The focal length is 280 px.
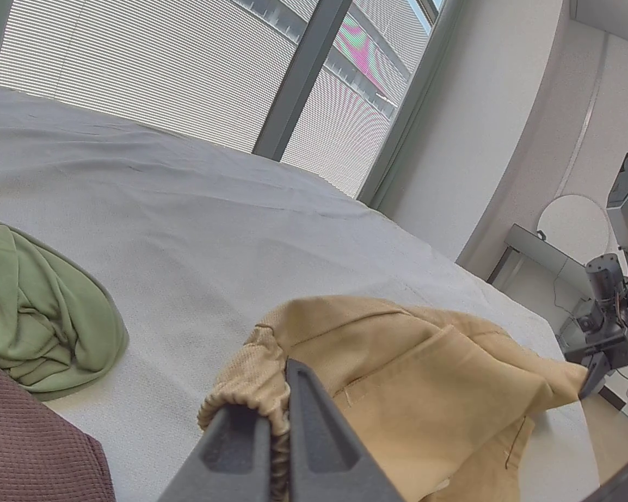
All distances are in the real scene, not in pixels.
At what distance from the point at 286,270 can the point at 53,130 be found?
1.710 feet

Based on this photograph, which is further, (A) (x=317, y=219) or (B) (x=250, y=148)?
(B) (x=250, y=148)

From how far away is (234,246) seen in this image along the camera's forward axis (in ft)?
1.20

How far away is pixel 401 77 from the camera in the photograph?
184.5 centimetres

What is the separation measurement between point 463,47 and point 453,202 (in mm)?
1229

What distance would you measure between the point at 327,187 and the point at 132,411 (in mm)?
1335

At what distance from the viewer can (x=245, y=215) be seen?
482 millimetres

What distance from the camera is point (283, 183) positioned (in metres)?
0.94

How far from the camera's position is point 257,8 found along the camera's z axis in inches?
38.73

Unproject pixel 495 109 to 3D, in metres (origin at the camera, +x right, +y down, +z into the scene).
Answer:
(1.339, -0.963, 1.715)

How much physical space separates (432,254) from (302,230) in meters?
0.67

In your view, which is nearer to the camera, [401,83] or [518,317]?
[518,317]

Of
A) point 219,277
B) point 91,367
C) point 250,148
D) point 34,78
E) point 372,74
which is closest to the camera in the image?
point 91,367

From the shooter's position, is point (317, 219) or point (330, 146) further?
point (330, 146)

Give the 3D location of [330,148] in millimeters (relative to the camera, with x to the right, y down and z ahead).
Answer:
(116, -649, 1735)

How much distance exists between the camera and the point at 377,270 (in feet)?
1.82

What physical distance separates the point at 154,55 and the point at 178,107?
246 millimetres

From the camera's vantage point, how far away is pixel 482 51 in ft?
5.53

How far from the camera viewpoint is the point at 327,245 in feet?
1.81

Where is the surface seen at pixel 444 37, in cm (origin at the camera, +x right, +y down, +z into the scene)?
(105.7, -157.2, 171.5)

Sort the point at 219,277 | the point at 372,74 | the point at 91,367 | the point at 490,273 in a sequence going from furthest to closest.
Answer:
the point at 490,273, the point at 372,74, the point at 219,277, the point at 91,367

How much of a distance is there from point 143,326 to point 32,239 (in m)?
0.11

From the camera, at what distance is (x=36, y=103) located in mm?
461
